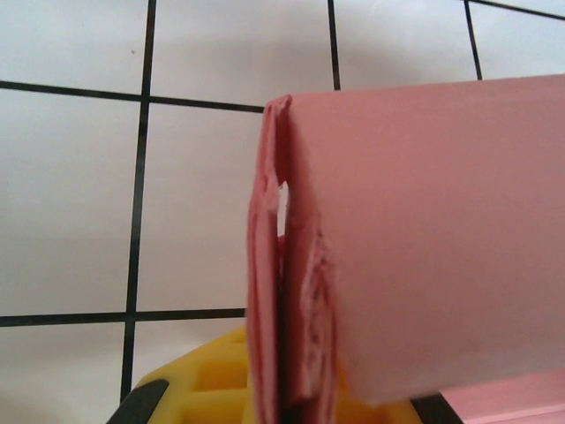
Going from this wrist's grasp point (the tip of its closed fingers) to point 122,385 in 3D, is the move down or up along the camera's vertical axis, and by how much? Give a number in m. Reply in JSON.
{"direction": "down", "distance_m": 0.034}

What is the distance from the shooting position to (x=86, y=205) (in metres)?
0.15

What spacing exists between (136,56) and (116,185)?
0.07 meters

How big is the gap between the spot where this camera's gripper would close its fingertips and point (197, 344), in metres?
0.07

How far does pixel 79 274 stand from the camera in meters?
0.14

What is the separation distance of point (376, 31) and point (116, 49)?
148 millimetres

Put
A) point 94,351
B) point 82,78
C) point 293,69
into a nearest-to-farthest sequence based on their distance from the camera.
point 94,351 < point 82,78 < point 293,69

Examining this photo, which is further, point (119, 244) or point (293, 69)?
point (293, 69)

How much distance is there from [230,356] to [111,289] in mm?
93

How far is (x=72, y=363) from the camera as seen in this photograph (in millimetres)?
135

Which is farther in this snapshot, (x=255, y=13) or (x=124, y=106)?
(x=255, y=13)

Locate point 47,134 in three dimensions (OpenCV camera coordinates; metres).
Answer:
(-0.103, -0.035, 0.152)

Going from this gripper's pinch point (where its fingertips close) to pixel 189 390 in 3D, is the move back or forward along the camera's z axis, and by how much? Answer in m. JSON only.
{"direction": "back", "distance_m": 0.033}

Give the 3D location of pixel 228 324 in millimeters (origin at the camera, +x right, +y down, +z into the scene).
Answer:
(-23, 48, 152)

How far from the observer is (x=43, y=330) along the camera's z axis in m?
0.14

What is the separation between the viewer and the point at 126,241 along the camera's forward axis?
0.491 feet

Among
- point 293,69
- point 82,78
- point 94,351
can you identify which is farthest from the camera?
point 293,69

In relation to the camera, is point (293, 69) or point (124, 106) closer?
point (124, 106)

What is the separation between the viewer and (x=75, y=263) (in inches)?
5.64

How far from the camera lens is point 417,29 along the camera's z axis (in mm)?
218

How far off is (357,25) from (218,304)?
17.8 cm

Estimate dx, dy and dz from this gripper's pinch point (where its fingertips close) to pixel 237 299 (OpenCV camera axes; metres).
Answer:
(-0.021, 0.004, 0.062)

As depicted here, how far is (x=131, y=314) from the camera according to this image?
5.66 inches

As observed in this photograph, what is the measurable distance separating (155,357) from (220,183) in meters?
0.08

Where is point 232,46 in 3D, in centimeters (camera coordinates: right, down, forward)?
(-2.6, -8.9, 18.4)

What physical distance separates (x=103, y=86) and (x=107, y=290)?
0.309 feet

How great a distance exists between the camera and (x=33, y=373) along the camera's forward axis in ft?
0.43
